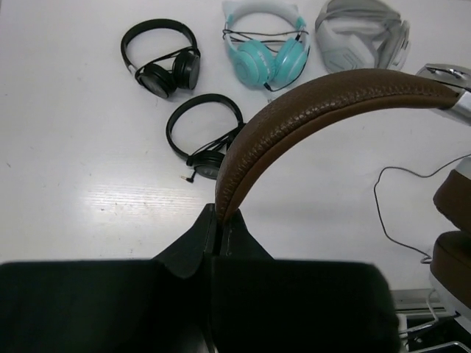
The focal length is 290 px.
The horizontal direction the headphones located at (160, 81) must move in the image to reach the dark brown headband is right.
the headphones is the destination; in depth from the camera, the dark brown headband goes farther
